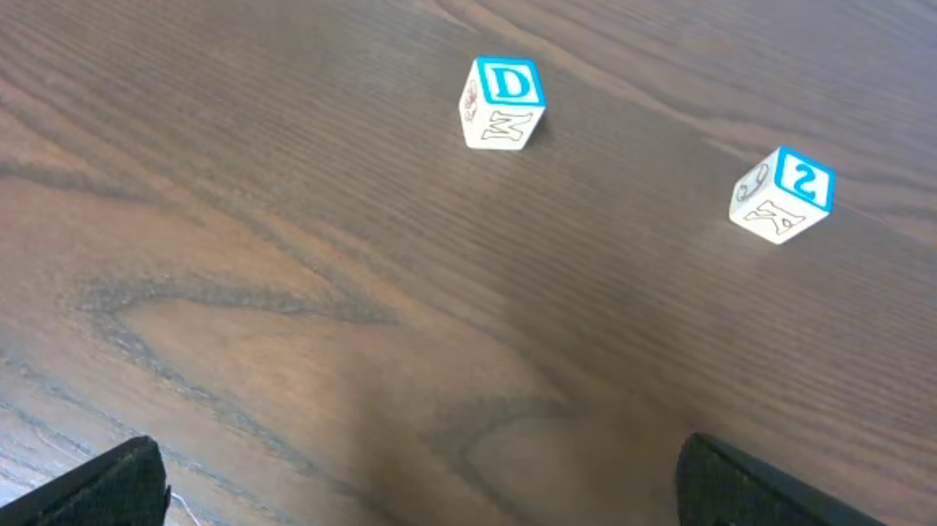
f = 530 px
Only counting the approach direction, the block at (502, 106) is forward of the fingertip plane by 17 cm.
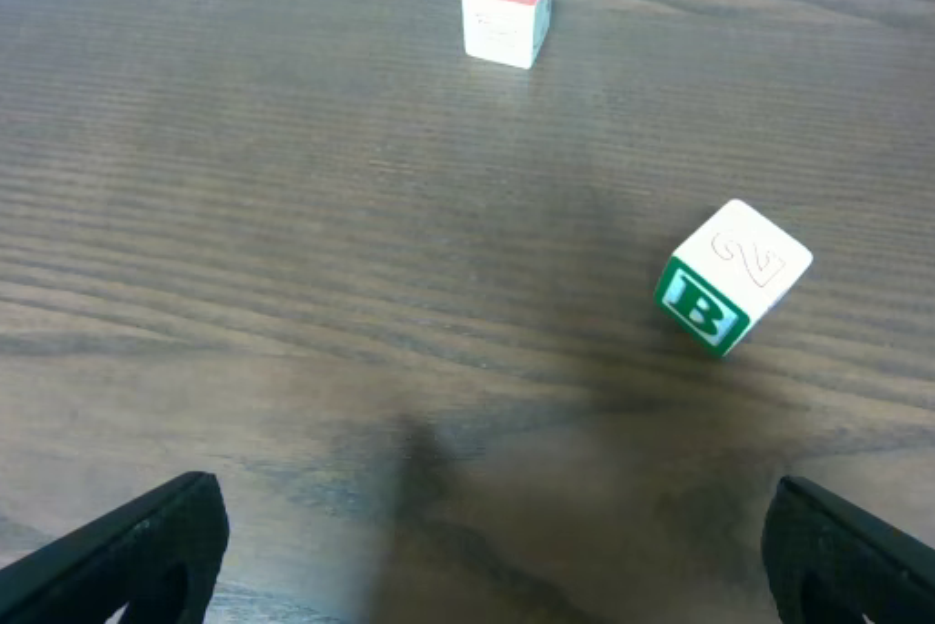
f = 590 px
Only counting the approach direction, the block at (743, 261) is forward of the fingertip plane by 9 cm.
